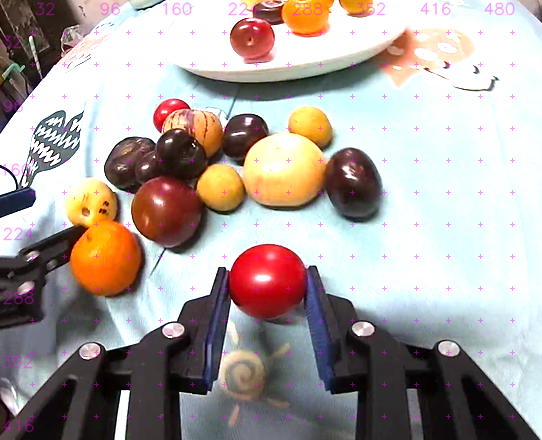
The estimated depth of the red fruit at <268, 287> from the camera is 4.2 inches.
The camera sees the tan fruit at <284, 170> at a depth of 5.7 inches.
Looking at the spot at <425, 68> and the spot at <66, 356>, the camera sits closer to the spot at <66, 356>.
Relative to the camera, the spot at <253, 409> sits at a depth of 4.4 inches.
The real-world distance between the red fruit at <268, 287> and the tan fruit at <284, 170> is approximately 2.5 inches.
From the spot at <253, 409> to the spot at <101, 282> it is 4.0 inches.
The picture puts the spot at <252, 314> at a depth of 4.4 inches.
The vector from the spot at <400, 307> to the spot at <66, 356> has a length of 7.8 inches.
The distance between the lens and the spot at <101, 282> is 5.3 inches.
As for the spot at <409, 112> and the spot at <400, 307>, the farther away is the spot at <409, 112>.
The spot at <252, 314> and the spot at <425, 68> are 9.1 inches apart.
